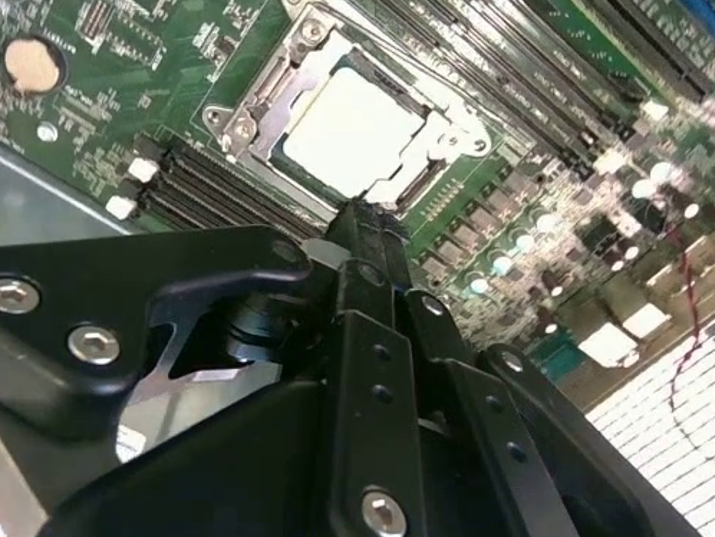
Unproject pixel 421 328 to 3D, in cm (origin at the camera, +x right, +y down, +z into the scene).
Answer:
(1.3, 1.2, 11.5)

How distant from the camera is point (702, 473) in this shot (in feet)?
0.708

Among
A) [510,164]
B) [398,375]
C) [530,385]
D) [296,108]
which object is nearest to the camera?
[398,375]

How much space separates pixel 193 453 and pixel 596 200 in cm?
23.1

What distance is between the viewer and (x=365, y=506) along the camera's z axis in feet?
0.206

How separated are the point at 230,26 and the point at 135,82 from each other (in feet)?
0.144

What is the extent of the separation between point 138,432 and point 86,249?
0.370 ft

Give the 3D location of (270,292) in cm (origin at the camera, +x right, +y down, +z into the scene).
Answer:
(-1.6, 0.4, 10.4)

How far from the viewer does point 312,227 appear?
253 mm

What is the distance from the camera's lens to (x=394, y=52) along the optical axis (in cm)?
21.5

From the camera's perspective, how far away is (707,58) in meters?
0.224

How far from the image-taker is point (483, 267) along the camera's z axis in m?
0.269

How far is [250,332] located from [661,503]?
7.5 cm

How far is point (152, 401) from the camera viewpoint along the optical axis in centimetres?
19.0

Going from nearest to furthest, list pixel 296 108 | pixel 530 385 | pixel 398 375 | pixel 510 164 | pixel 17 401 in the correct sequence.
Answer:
pixel 17 401 < pixel 398 375 < pixel 530 385 < pixel 296 108 < pixel 510 164

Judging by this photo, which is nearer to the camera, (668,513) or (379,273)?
(668,513)

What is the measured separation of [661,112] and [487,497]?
186 mm

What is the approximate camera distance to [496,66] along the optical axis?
220 millimetres

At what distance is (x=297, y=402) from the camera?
82 mm

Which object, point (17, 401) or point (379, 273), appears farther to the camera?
point (379, 273)

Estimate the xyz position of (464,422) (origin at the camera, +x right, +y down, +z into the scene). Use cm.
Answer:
(1.6, 2.4, 8.9)

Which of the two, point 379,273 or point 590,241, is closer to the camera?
point 379,273

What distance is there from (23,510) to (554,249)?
24.5 centimetres
